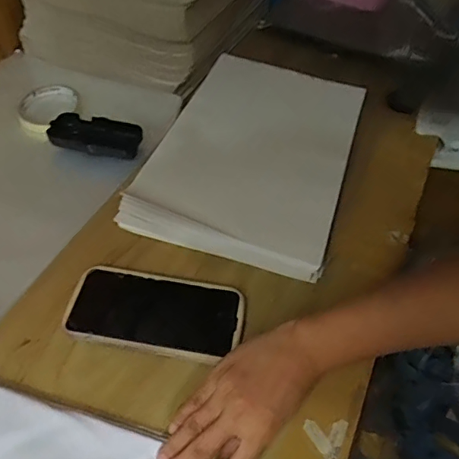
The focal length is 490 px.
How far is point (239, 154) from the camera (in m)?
0.591
